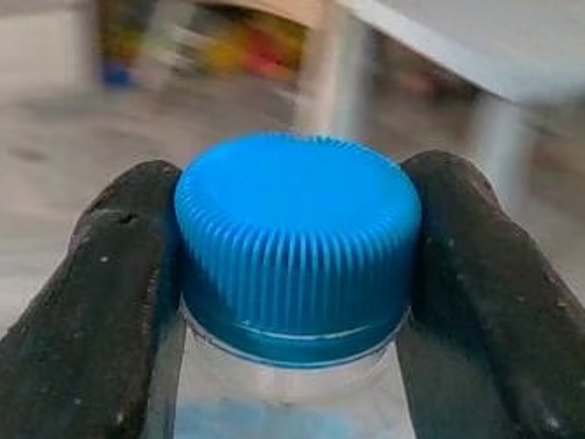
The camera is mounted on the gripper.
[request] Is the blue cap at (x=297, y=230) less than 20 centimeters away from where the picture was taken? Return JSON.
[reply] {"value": true}
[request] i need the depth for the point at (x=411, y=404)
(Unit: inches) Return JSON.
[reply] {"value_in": 3.5}
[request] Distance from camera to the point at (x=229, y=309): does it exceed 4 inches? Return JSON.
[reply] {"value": false}
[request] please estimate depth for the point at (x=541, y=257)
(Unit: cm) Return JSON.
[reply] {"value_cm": 7.6}
